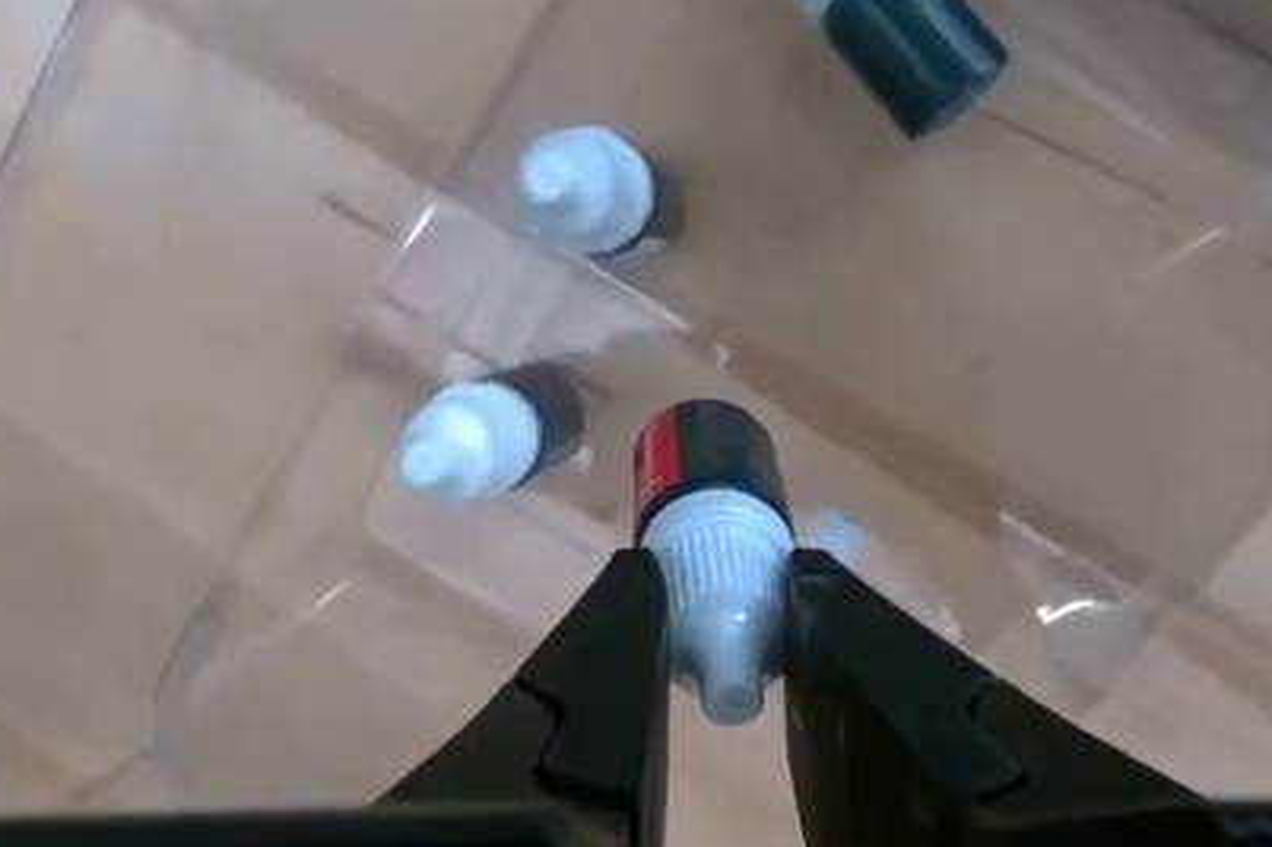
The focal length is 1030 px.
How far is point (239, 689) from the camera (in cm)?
21.3
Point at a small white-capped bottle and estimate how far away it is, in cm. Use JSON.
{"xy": [597, 210], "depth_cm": 14.3}
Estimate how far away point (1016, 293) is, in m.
0.171
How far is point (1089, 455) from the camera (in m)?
0.172
